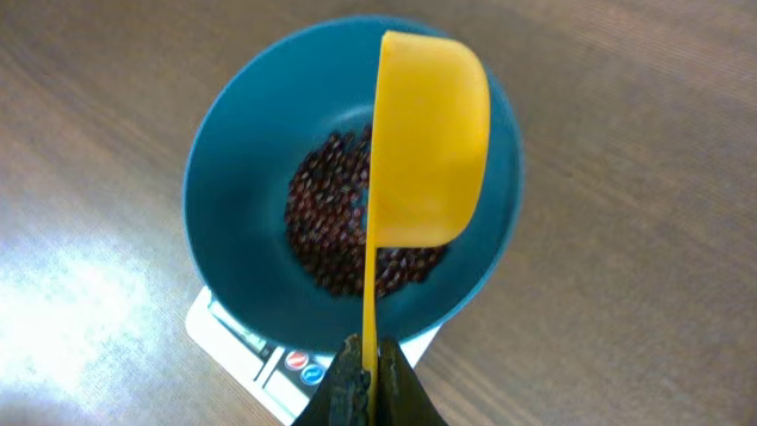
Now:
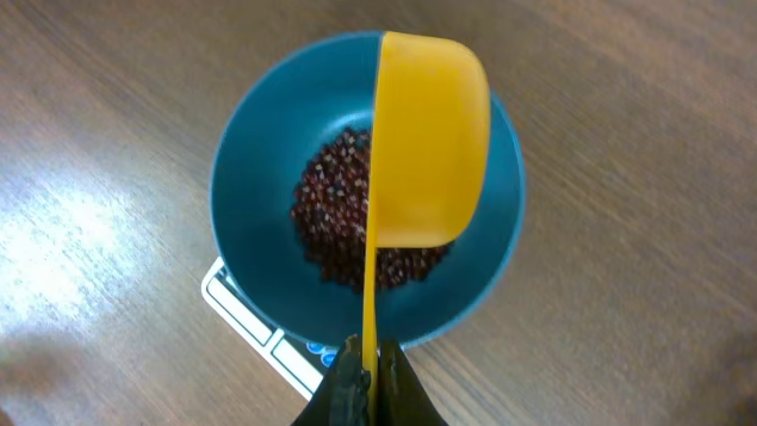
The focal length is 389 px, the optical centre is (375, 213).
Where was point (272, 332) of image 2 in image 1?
[264, 363]
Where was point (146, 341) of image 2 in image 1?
[129, 388]
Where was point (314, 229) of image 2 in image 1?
[304, 238]
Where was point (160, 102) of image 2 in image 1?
[150, 136]
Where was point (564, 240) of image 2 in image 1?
[579, 232]
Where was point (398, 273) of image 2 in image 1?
[394, 277]
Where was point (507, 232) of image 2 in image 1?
[508, 203]
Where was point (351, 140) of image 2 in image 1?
[337, 144]
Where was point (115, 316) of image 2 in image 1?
[97, 362]
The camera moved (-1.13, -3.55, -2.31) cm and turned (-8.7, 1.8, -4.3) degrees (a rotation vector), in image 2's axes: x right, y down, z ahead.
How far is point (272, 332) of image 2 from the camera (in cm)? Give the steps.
Same point in image 1: (264, 363)
Lens distortion: small
With the camera's turn undone = (264, 363) rotated by (8.7, -1.8, 4.3) degrees = (247, 291)
Parallax in y = 291 − 332 = -41 px
Pixels from centre = 291 − 213 = 78 px
Depth = (focal length × move down − pixels from centre × move ahead) ÷ parallax = (389 × (-3.55) − 78 × (-2.31)) ÷ (-41) = (-1380.95 − (-180.18)) ÷ (-41) = -1200.77 ÷ (-41) = 29.3 cm
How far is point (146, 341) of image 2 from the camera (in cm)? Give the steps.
Same point in image 1: (129, 388)
Lens distortion: small
With the camera's turn undone = (129, 388) rotated by (8.7, -1.8, 4.3) degrees = (115, 306)
Parallax in y = 306 − 341 = -35 px
Pixels from centre = 306 − 213 = 93 px
Depth = (focal length × move down − pixels from centre × move ahead) ÷ parallax = (389 × (-3.55) − 93 × (-2.31)) ÷ (-35) = (-1380.95 − (-214.83)) ÷ (-35) = -1166.12 ÷ (-35) = 33.3 cm
